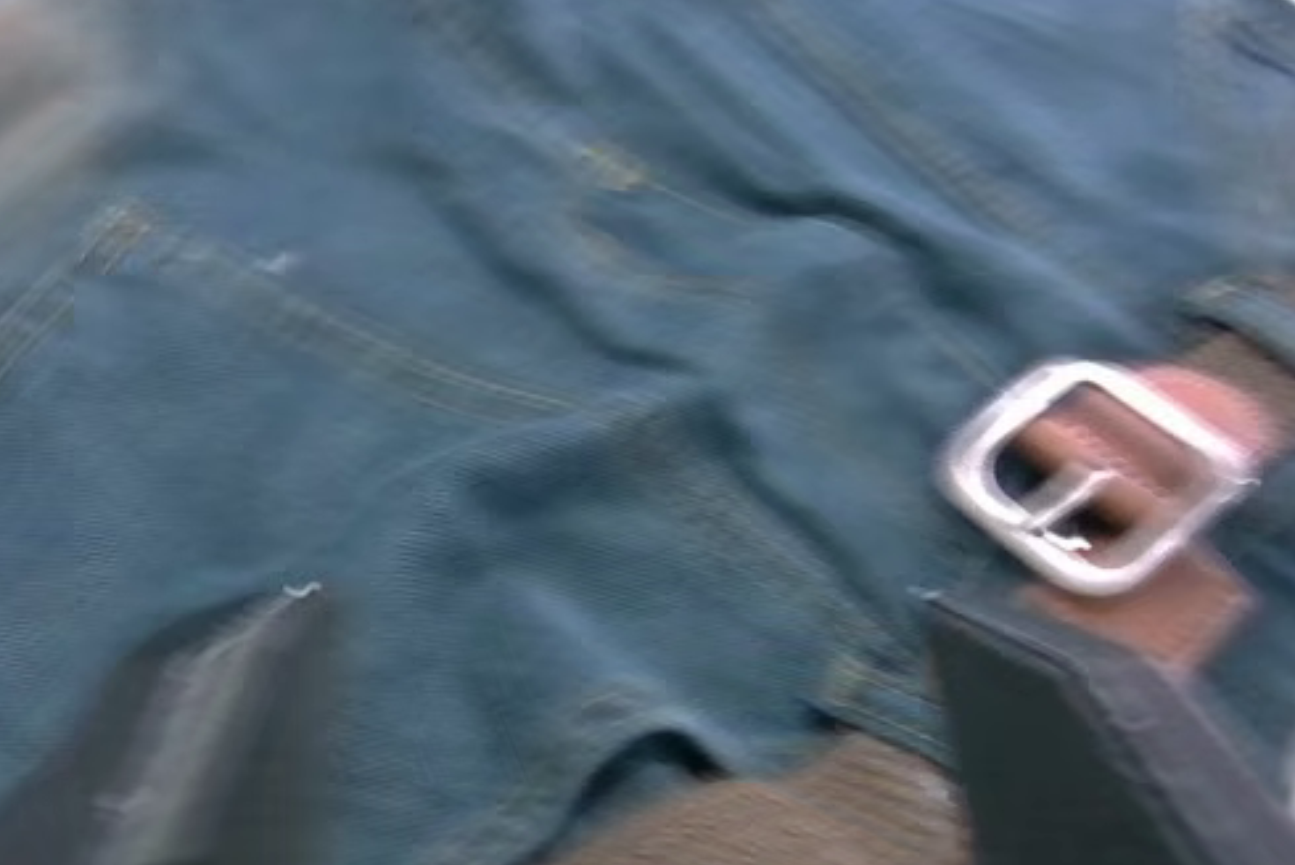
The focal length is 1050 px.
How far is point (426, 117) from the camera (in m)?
0.248
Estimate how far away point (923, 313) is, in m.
0.242
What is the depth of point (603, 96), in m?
0.261
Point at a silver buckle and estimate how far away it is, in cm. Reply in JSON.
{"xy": [1024, 525], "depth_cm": 19.9}
